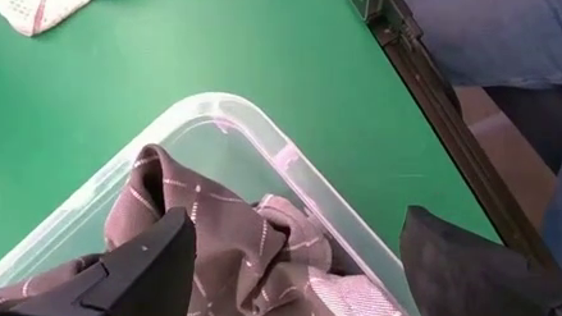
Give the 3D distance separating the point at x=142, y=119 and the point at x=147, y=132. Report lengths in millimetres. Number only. 180
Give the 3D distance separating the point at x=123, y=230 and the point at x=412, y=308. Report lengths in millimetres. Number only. 119
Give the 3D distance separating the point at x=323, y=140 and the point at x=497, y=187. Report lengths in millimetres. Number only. 124
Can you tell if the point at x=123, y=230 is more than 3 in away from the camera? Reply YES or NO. YES
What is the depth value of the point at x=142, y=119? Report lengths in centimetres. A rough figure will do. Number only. 35
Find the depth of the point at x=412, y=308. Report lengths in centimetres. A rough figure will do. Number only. 15
